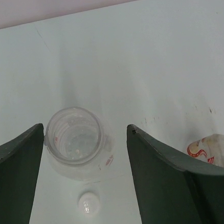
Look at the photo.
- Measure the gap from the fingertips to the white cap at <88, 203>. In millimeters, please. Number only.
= 192
